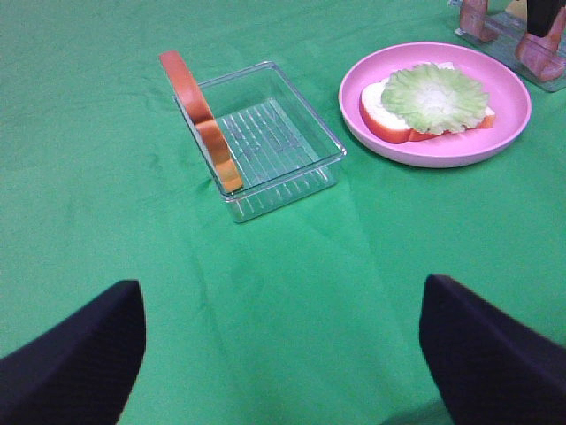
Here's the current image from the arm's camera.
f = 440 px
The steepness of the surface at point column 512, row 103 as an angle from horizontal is 50 deg.
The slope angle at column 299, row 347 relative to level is 0 deg.
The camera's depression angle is 52 deg.
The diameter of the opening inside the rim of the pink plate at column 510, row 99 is 20 cm.
